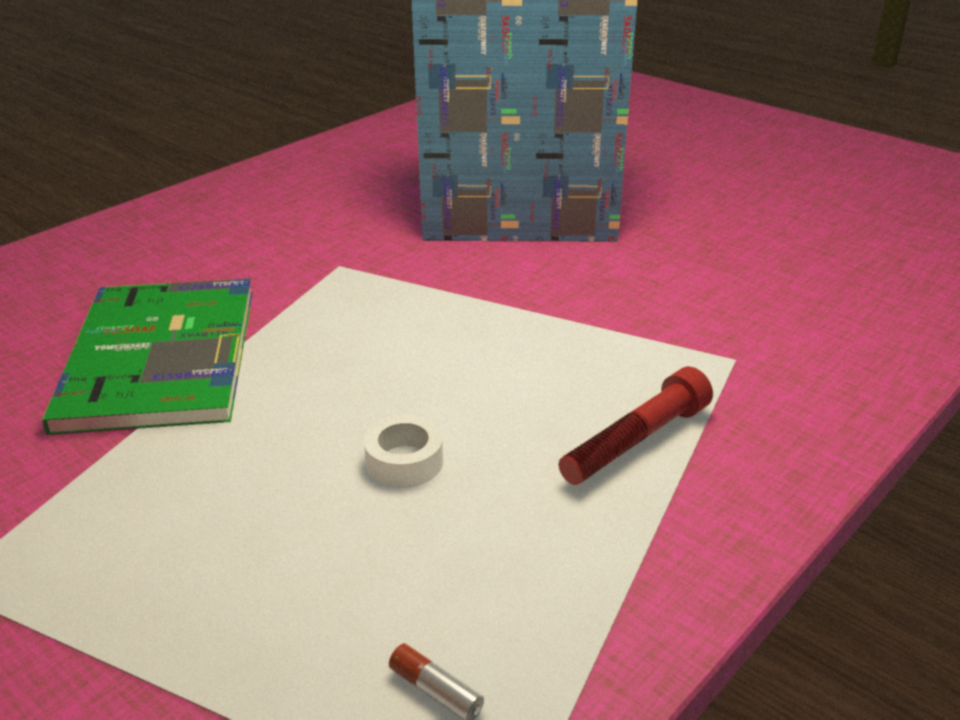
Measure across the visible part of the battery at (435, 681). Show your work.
Real size: about 5.2 cm
Edge pixels: (392, 652), (479, 712)
Apparent size = sqrt((479 - 392)^2 + (712 - 652)^2) = 106 px
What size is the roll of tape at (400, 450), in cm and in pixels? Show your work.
Real size: about 4.7 cm
Edge pixels: (365, 452), (442, 449)
Apparent size = sqrt((442 - 365)^2 + (452 - 449)^2) = 77 px
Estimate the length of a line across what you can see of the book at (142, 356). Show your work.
Real size: about 12.3 cm
Edge pixels: (67, 361), (242, 351)
Apparent size = sqrt((242 - 67)^2 + (361 - 351)^2) = 175 px
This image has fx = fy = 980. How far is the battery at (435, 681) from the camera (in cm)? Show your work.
Depth = focal length * real size / apparent size = 980 * 5.2 / 106 = 48.1 cm
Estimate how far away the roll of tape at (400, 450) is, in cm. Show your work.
Depth = focal length * real size / apparent size = 980 * 4.7 / 77 = 59.8 cm
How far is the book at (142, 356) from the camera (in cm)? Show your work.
Depth = focal length * real size / apparent size = 980 * 12.3 / 175 = 68.9 cm
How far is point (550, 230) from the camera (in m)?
0.870
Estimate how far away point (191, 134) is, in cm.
279.2
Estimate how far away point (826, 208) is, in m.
0.930
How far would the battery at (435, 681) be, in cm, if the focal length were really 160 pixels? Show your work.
Depth = focal length * real size / apparent size = 160 * 5.2 / 106 = 7.8 cm
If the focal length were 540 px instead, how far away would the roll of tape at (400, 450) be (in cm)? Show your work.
Depth = focal length * real size / apparent size = 540 * 4.7 / 77 = 33.0 cm
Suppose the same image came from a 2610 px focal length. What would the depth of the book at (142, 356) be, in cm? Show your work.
Depth = focal length * real size / apparent size = 2610 * 12.3 / 175 = 183.4 cm
